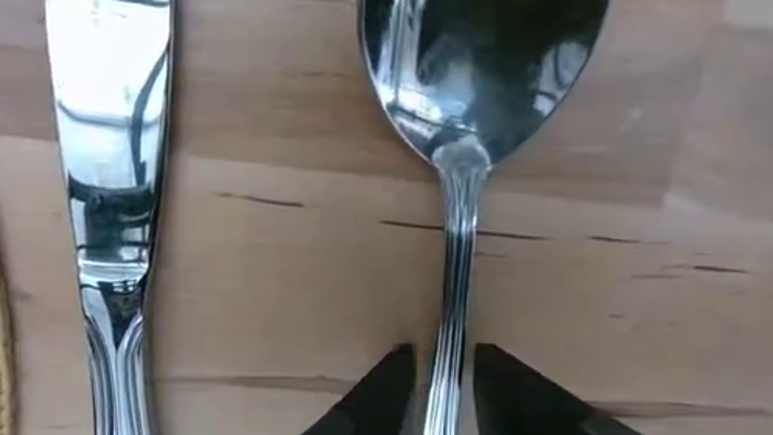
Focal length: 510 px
A vertical line starts at the photo's centre and slides sideways. To cross the knife located at 104,179 before reaching a side edge, which way should it slide, left or right?
[A] left
[B] right
[A] left
If your gaze crosses the photo side to side and lands on the spoon located at 478,56 later than the knife located at 104,179, which edge is it heading toward, right or left?
[A] right
[B] left
[A] right
